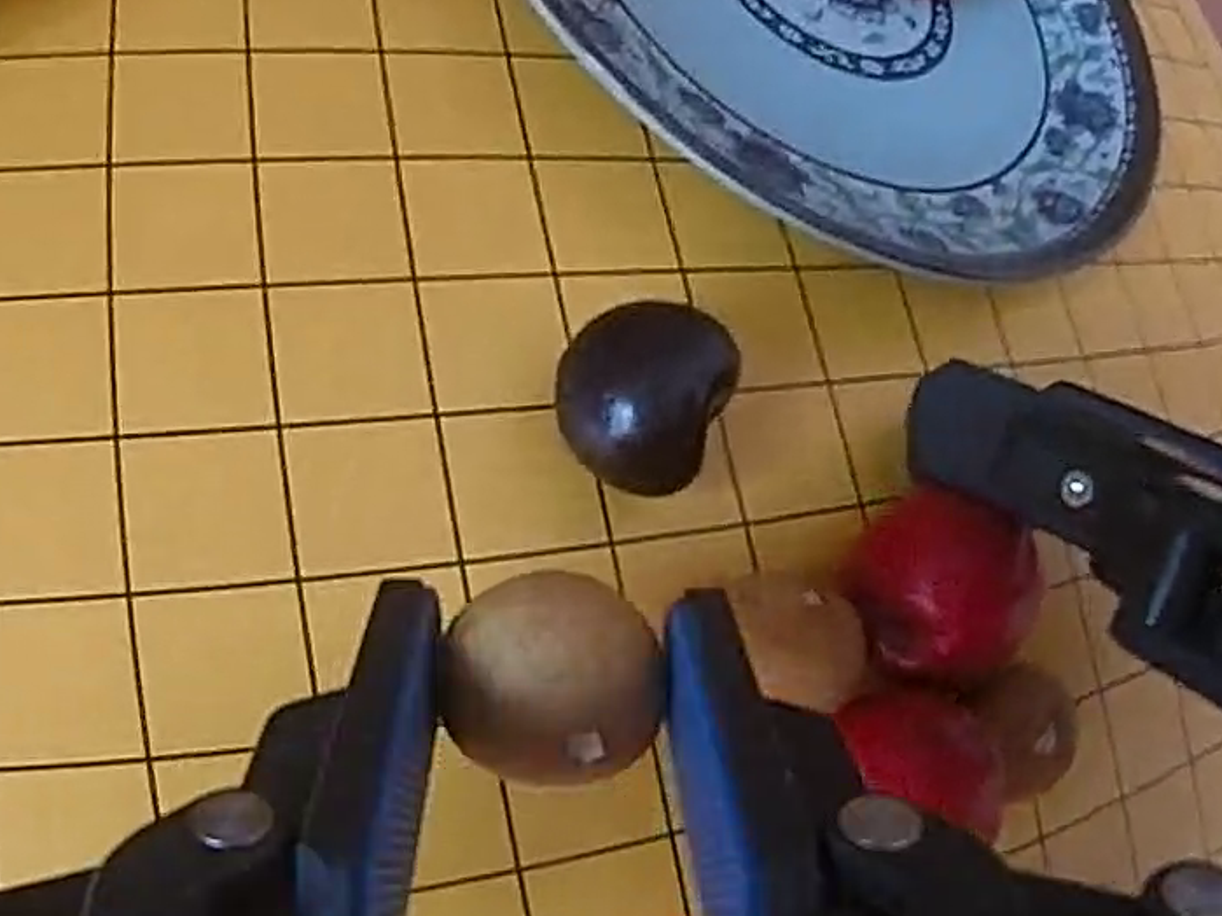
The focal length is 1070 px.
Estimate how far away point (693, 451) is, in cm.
15.1
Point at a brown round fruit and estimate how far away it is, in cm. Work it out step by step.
Location: (551, 665)
Edges: (551, 570), (551, 784)
Size in pixels = 784 - 570 = 214 px
Physical size ~ 2.3 cm
Distance = focal length * physical size / size in pixels = 1070 * 2.3 / 214 = 11.5 cm
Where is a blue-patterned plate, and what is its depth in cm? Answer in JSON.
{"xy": [979, 137], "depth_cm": 21.7}
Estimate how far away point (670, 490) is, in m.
0.153
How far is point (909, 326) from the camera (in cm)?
19.6
